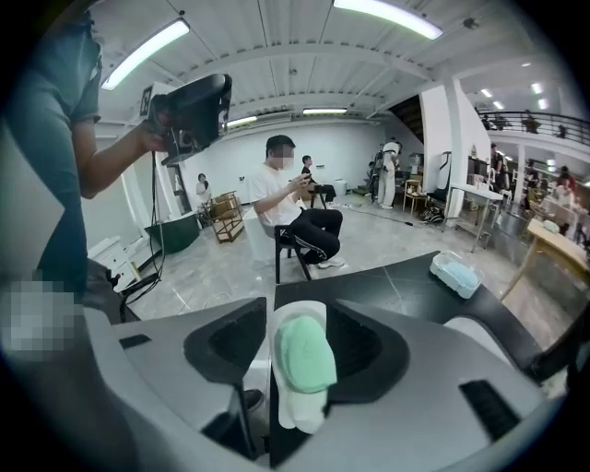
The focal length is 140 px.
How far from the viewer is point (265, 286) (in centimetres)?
132.5

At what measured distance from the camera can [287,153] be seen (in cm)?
101.8

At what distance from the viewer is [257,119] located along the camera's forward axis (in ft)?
11.59

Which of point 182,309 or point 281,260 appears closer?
point 182,309

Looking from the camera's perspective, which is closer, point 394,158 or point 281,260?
point 281,260

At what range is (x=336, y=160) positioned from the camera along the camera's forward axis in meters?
4.66

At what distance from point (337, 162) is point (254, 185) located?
4.70 metres

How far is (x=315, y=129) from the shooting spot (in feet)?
13.62

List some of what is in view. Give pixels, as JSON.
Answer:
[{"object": "soap", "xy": [305, 355]}]

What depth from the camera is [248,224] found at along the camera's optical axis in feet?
5.03

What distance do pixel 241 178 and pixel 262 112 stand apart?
2.35m

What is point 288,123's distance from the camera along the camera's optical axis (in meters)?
3.81

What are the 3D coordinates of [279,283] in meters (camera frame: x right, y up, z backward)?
(-0.167, -0.515, -1.333)

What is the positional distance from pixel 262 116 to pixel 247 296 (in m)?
4.48

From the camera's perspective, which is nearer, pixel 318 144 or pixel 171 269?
pixel 171 269

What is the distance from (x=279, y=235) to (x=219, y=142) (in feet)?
17.01

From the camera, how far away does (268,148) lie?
3.362ft

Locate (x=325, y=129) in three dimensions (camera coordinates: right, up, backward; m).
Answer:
(1.032, 3.607, -4.152)
